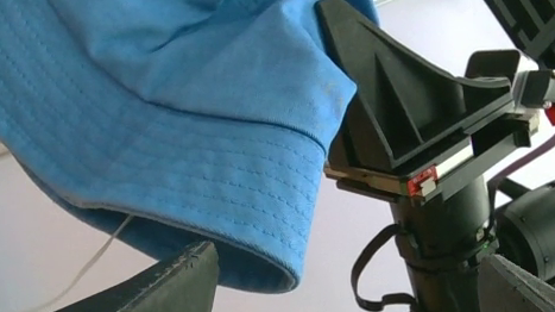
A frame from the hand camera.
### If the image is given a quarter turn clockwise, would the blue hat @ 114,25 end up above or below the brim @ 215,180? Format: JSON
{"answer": "above"}

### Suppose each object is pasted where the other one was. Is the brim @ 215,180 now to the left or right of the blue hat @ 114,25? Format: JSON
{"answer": "left"}

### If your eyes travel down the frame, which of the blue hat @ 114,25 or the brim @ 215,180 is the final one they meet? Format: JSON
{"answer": "the brim"}

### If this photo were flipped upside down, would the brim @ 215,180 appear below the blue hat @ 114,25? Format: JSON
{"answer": "no"}

